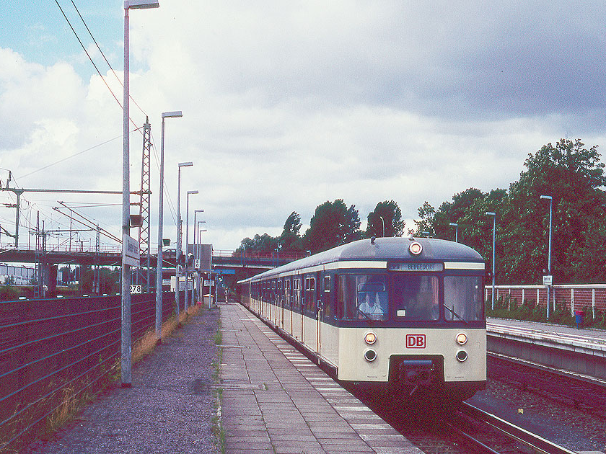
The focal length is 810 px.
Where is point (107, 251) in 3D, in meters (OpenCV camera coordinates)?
(-15.77, 2.01, 65.61)

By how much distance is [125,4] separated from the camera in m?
13.9

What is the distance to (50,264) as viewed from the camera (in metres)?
74.7

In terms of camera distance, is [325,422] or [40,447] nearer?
[40,447]

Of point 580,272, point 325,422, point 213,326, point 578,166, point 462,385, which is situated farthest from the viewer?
point 578,166

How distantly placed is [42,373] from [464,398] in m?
6.62

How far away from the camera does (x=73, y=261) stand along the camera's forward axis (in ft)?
218

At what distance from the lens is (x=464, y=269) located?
12652 millimetres

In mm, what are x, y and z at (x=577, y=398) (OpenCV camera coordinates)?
(5479, 3435, 16062)

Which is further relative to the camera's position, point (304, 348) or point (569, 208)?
point (569, 208)

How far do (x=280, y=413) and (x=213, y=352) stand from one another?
10.6 m

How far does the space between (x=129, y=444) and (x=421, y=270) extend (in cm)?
582

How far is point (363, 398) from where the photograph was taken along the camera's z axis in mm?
14891

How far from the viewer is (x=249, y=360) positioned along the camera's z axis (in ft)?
64.4

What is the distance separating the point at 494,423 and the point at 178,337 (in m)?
16.6

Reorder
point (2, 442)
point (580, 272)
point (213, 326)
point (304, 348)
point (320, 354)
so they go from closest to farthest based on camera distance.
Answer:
point (2, 442)
point (320, 354)
point (304, 348)
point (213, 326)
point (580, 272)

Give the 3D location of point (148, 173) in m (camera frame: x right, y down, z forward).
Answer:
(-6.40, -2.23, 33.69)

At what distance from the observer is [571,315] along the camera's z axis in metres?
40.0

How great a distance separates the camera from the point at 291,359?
20.1 metres

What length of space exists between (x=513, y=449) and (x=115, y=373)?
23.7ft

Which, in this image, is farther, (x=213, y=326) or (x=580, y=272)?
(x=580, y=272)

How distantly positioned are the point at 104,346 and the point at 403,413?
17.2ft

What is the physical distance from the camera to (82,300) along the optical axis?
12002 millimetres
